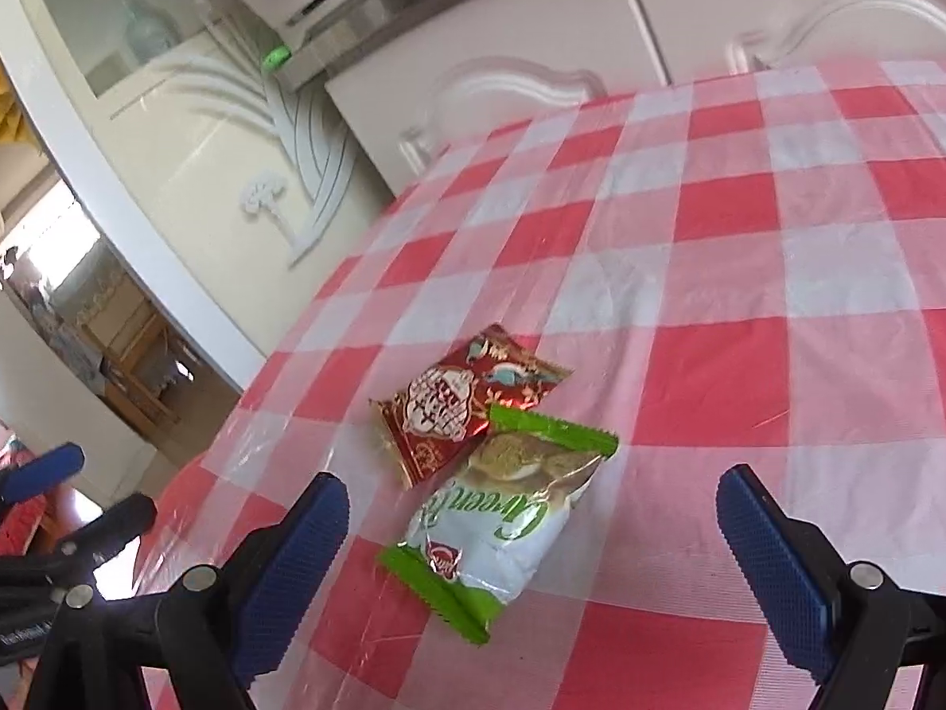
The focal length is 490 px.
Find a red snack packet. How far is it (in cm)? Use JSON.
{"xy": [439, 411], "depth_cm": 19.5}
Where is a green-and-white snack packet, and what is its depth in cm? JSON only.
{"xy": [479, 537], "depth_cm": 13.8}
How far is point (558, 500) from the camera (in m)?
0.145
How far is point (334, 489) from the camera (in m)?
0.103
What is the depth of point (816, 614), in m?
0.061
